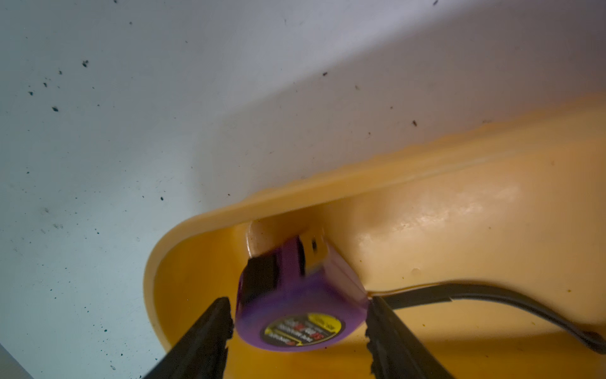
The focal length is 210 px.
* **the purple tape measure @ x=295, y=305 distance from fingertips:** 0.3cm.
